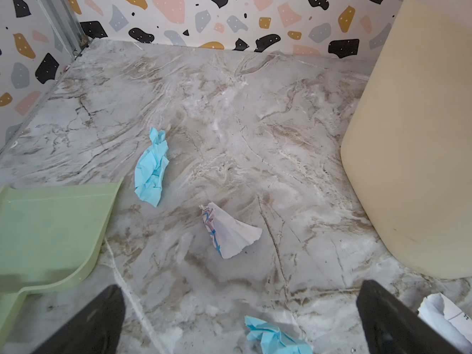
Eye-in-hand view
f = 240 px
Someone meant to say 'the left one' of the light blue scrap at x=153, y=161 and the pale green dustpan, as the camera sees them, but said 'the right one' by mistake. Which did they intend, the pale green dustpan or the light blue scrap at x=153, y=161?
the pale green dustpan
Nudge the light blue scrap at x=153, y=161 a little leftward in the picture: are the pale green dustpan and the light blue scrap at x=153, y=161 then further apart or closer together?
closer together
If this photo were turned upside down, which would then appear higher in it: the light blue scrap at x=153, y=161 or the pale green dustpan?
the pale green dustpan
